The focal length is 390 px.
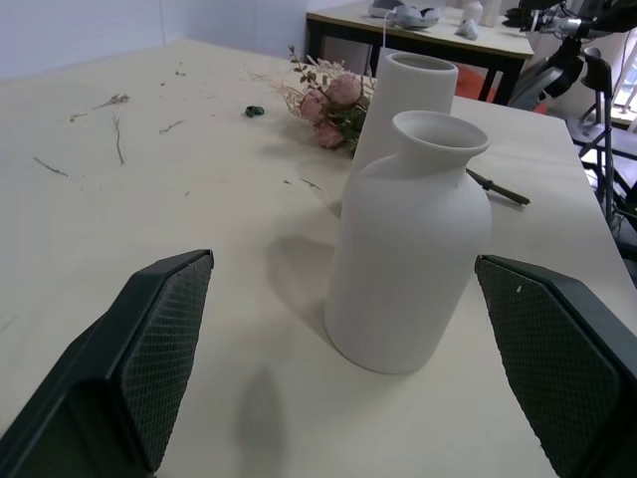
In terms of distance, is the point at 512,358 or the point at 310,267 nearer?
the point at 512,358

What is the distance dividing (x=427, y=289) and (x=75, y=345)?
150 millimetres

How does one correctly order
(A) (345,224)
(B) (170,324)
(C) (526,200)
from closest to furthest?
(B) (170,324) < (A) (345,224) < (C) (526,200)

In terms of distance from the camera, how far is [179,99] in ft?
1.765

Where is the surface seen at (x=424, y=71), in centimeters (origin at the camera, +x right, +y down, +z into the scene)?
(7.1, -11.2, 25.8)

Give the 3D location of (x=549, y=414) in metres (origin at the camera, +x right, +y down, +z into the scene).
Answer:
(0.043, 0.032, 0.072)

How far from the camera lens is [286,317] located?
9.91 inches

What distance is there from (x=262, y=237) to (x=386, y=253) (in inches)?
6.34

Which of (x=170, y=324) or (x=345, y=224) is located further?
(x=345, y=224)

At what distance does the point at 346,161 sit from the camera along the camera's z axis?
446 millimetres

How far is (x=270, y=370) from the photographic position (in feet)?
0.718

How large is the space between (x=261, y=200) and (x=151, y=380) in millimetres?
305

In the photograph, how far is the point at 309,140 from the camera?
478mm

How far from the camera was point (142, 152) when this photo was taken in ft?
1.340

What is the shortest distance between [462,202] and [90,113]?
473 mm

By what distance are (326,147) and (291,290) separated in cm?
24.3

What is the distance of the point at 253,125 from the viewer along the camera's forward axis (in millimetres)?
496

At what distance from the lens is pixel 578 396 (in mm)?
65

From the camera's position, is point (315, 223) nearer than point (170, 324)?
No

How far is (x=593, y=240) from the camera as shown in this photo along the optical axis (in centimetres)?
37.9

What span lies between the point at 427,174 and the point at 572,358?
0.367ft

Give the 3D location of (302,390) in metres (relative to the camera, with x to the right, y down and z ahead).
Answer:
(-0.008, 0.081, 0.211)

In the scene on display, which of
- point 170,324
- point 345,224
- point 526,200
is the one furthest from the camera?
point 526,200
